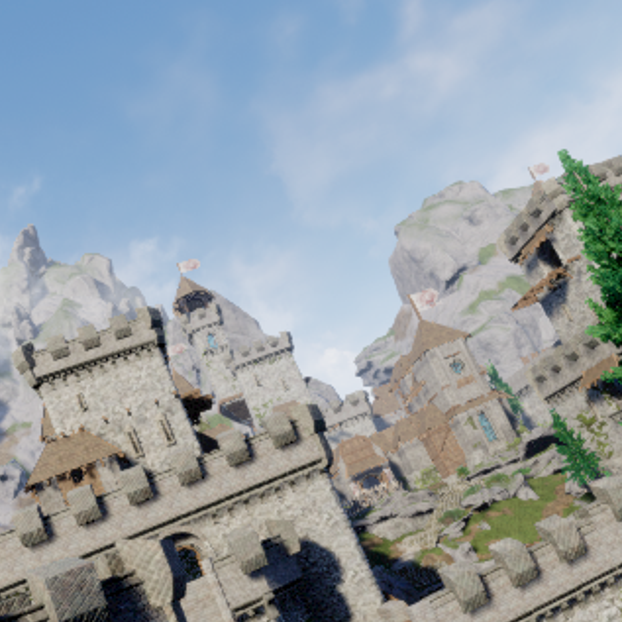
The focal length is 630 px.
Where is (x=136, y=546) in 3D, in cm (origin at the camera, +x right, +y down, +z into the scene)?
(-508, 685, 1714)

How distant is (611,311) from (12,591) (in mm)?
31659

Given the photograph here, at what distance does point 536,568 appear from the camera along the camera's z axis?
3009 cm

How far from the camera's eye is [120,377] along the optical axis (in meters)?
50.2

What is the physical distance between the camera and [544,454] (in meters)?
71.0

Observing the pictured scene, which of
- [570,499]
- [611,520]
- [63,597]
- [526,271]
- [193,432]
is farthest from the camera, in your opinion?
[526,271]

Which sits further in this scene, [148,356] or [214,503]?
[148,356]

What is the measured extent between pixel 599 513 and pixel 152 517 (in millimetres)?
24388

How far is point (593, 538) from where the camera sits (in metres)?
31.3

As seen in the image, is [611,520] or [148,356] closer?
[611,520]

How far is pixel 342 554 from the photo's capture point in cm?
3507

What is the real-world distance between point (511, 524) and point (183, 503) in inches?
1584

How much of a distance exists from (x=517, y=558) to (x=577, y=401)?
1407 inches

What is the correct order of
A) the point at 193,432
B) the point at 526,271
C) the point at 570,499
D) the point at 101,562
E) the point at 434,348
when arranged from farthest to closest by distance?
1. the point at 434,348
2. the point at 526,271
3. the point at 570,499
4. the point at 193,432
5. the point at 101,562

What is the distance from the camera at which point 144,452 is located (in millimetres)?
47746

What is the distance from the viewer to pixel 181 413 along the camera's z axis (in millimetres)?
49664

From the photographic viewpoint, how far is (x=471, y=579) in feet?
94.5

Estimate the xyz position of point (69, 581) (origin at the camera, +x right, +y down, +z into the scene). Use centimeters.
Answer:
(-630, 705, 1518)

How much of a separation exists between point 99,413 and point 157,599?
3432cm

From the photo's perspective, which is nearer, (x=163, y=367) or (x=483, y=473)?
(x=163, y=367)

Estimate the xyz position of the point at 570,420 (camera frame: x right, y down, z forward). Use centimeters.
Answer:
(2632, 1155, 6326)

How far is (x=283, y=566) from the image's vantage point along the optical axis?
103ft

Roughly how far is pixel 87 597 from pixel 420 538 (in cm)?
5463
